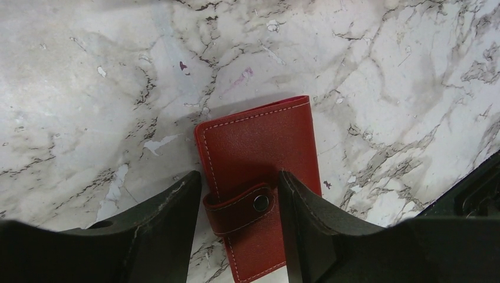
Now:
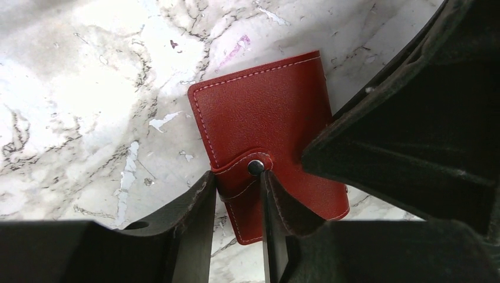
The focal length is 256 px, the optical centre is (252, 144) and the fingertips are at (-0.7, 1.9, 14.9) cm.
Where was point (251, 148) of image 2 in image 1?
[256, 183]
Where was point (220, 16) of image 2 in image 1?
[229, 47]
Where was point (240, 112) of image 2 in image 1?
[245, 150]
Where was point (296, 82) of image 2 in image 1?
[291, 124]
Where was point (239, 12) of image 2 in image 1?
[246, 46]
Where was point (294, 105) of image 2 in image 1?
[289, 145]
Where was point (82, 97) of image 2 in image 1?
[66, 110]
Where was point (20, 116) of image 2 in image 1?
out of view
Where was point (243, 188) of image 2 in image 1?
[245, 223]
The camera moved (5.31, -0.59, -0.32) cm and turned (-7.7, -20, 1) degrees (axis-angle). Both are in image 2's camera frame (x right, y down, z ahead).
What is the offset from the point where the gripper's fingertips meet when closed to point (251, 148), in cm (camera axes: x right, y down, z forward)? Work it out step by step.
Same point in image 1: (256, 183)
Lens distortion: small
Without the rotation = (256, 183) rotated by (7.7, 20, -1) degrees = (350, 149)
Shift in x = 350 - 251 = 99 px
Pixels from centre = 350 - 252 = 98 px
Depth = (focal length * move right - pixels from centre * move ahead) / shift = (256 * 5.31 - 98 * (-0.32)) / 99 = (1359.36 - (-31.36)) / 99 = 1390.72 / 99 = 14.0 cm
Right of the camera = (x - centre x) * depth / focal length = (251 - 252) * 14.0 / 256 = -0.1 cm
Down from the camera = (y - centre y) * depth / focal length = (148 - 144) * 14.0 / 256 = 0.2 cm
Offset = (right, down, depth) - fingertips = (-0.1, 0.2, 14.0) - (-0.7, 1.9, 14.9) = (0.6, -1.7, -0.9) cm
Is that point where the fingertips would close? maybe
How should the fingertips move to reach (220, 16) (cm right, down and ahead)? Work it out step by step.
Same point in image 1: (229, 47)
Lens distortion: small
Without the rotation = (229, 47) rotated by (7.7, 20, -1) degrees = (319, 1)
Shift in x = 319 - 220 = 99 px
Pixels from centre = 319 - 252 = 67 px
Depth = (focal length * move right - pixels from centre * move ahead) / shift = (256 * 5.31 - 67 * (-0.32)) / 99 = (1359.36 - (-21.44)) / 99 = 1380.8 / 99 = 13.9 cm
Right of the camera = (x - centre x) * depth / focal length = (220 - 252) * 13.9 / 256 = -1.7 cm
Down from the camera = (y - centre y) * depth / focal length = (16 - 144) * 13.9 / 256 = -7.0 cm
Offset = (right, down, depth) - fingertips = (-1.7, -7.0, 13.9) - (-0.7, 1.9, 14.9) = (-1.0, -8.9, -1.0) cm
Is that point where the fingertips would close? no
